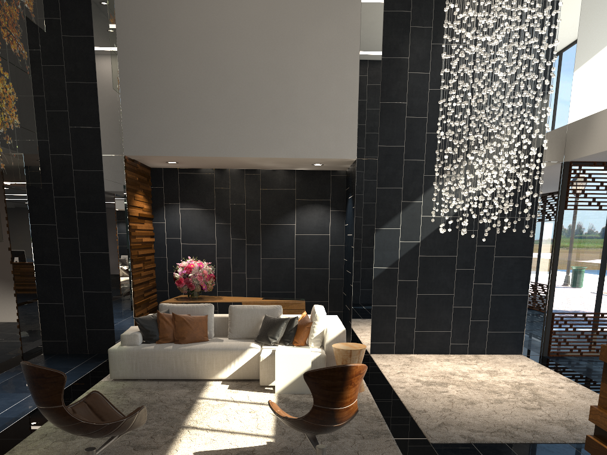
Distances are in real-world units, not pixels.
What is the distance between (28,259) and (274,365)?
4131 millimetres

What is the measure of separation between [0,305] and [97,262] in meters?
4.21

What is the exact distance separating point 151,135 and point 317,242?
10.0ft

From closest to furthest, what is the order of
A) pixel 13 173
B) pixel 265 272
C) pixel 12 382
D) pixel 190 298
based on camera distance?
pixel 13 173 < pixel 12 382 < pixel 190 298 < pixel 265 272

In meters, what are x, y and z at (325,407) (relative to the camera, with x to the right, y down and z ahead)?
(0.15, 1.18, 3.29)

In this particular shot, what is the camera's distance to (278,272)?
885cm

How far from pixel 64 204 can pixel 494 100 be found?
5743 mm

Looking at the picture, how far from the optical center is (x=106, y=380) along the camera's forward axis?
19.7ft

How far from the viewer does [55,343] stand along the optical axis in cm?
745

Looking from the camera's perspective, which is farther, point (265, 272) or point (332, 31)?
point (265, 272)

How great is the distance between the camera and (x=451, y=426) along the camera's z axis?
14.9 ft

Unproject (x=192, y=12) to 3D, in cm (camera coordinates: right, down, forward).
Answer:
(-144, -272, 759)

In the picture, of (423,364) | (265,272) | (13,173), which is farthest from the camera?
(265,272)

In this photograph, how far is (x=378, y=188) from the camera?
762cm

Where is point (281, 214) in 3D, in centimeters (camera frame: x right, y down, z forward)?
(-36, -20, 887)

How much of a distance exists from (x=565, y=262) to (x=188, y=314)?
5472mm

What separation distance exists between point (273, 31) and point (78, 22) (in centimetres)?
253

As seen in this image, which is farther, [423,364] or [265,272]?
[265,272]

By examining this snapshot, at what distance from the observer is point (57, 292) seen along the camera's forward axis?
7.47 m

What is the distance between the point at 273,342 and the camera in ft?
20.1

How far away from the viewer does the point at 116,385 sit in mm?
5772

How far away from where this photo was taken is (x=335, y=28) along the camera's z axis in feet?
25.0

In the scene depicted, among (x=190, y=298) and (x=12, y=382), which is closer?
(x=12, y=382)
